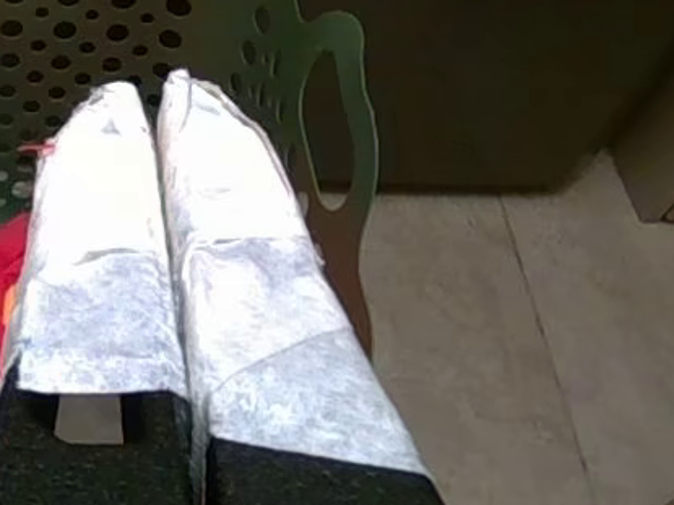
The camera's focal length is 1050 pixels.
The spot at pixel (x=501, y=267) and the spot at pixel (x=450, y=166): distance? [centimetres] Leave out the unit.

10.6

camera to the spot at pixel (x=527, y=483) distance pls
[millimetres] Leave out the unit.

933

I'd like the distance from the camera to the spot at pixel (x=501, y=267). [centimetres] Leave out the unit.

106.3

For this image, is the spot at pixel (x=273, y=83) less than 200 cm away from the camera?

Yep

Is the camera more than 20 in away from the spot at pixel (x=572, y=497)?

Yep

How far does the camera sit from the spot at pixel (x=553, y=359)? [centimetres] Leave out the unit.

102.0

